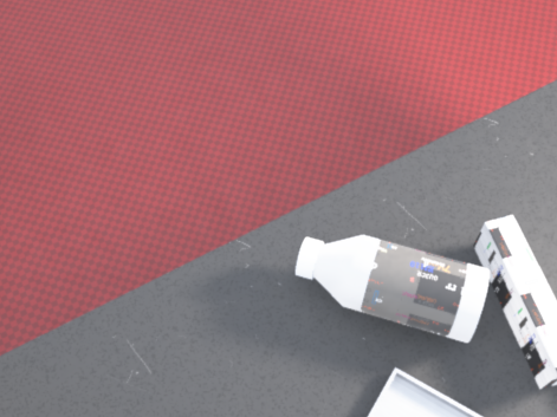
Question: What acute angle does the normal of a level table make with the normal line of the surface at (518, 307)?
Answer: 89°.

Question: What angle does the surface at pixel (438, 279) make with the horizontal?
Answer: 2°.

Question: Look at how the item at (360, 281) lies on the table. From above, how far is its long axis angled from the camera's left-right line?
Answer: 18°.

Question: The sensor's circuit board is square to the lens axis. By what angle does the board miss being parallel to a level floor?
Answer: 30°.

